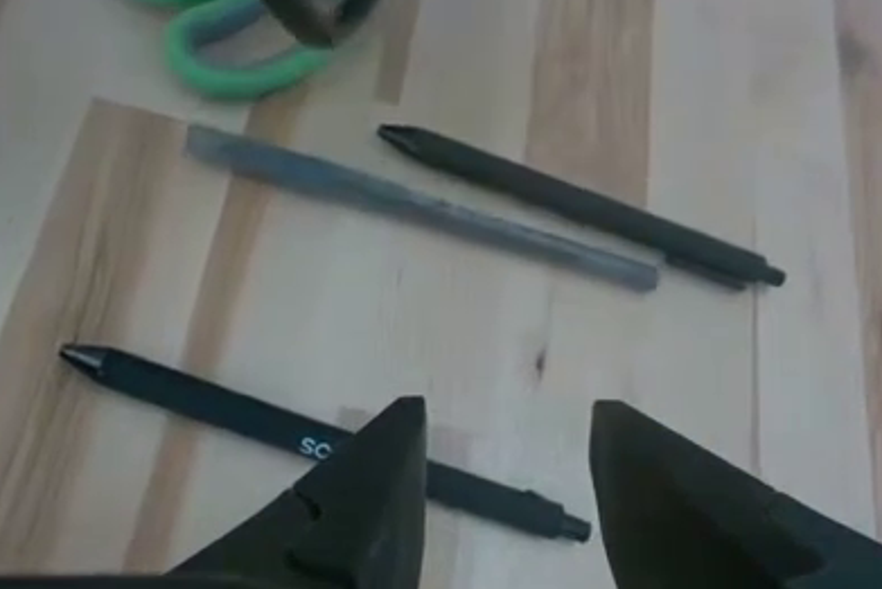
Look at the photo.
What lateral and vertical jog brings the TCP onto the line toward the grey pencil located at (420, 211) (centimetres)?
The offset is 1.8 cm left and 0.2 cm up.
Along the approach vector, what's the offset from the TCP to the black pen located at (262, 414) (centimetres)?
6.8 cm in the pointing direction.
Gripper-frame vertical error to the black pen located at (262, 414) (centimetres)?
The gripper's vertical error to the black pen located at (262, 414), expressed in its own frame, is 3.7 cm down.
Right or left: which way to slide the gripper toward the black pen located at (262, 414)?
From what I can see, left.
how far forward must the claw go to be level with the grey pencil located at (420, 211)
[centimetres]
Around 12.5 cm forward.
